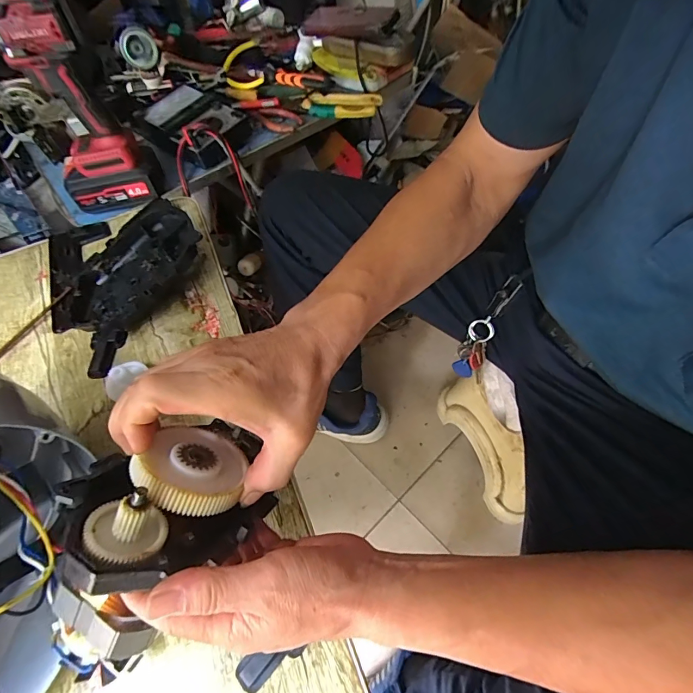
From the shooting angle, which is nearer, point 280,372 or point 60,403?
point 280,372

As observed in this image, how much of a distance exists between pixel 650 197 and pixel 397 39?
0.642 m

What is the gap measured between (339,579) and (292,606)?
0.030m

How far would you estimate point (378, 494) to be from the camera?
2.662 ft

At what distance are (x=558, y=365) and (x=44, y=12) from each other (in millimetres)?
683

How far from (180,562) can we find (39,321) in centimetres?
39.8

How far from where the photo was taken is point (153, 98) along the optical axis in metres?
0.757

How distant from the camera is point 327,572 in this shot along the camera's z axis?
0.236 m

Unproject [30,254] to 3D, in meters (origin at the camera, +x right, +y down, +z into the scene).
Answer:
(-0.448, -0.130, 0.570)

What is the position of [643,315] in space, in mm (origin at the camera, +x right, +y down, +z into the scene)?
(221, -23, 300)

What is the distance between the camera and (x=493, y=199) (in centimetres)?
37.8

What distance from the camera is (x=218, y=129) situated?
641mm

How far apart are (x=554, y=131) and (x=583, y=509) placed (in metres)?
0.358

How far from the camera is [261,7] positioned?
0.884m

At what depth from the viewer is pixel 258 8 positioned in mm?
884

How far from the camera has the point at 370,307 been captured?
0.322 m

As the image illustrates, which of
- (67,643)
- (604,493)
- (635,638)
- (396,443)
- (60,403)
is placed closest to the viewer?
(635,638)

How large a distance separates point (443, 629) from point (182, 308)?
0.422m

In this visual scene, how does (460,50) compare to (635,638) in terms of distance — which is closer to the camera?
(635,638)

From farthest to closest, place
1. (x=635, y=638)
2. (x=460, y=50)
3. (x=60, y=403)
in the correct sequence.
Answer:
(x=460, y=50), (x=60, y=403), (x=635, y=638)

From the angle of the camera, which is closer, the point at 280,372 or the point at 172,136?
the point at 280,372

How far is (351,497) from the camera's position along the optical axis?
0.811m

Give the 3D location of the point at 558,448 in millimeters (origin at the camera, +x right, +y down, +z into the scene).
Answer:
(236, 113, 446)
